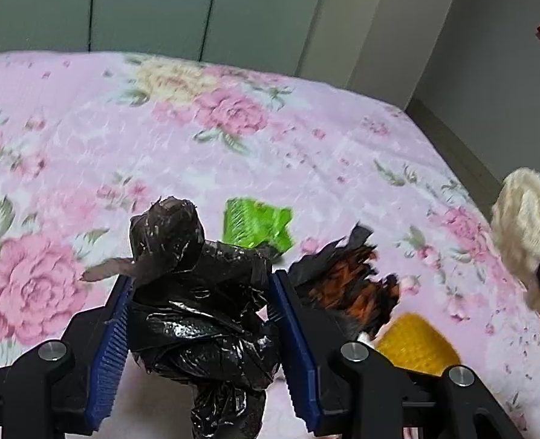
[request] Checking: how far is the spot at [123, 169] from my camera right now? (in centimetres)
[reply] Approximately 28.5cm.
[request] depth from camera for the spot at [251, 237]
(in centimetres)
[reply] Approximately 24.7cm.
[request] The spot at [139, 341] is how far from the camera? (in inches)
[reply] Approximately 3.9in.
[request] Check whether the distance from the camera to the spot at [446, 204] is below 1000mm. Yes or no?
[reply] Yes.
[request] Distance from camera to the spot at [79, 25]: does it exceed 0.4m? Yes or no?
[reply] Yes.
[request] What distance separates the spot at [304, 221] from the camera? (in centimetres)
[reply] Approximately 31.4cm.
